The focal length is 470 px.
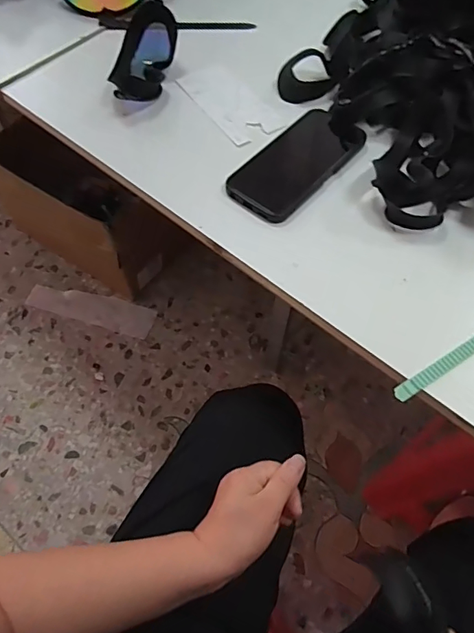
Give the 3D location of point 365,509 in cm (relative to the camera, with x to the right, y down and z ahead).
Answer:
(29.1, 43.7, 104.9)

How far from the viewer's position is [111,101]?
0.564 meters

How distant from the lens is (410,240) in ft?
1.542

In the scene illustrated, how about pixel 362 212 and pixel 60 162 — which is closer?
pixel 362 212

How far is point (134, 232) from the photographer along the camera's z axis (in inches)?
46.78

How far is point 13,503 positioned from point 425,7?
117.2cm

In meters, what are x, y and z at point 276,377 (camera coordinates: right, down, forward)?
(0.102, 0.159, 1.210)

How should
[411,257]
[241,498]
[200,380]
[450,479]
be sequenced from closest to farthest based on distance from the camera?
[241,498]
[411,257]
[450,479]
[200,380]

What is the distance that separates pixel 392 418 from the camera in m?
1.162

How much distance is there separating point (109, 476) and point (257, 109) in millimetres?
861

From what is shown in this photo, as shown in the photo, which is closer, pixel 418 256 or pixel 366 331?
pixel 366 331

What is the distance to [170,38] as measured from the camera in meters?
0.587

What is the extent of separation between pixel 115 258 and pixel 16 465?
1.809 feet

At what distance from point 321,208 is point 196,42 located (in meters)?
0.317

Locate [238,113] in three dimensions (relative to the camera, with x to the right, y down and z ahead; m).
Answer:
(0.001, -0.242, 0.567)

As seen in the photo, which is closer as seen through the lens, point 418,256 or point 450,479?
point 418,256

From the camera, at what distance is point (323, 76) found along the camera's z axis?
58.3cm

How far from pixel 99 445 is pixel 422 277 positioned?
0.900m

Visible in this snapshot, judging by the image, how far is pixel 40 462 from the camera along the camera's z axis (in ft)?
3.546

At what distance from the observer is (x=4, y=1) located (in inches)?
26.96

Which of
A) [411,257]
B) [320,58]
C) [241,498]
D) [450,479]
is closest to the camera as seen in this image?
[241,498]

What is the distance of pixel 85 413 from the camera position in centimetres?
114.1

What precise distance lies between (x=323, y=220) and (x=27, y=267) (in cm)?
113.0
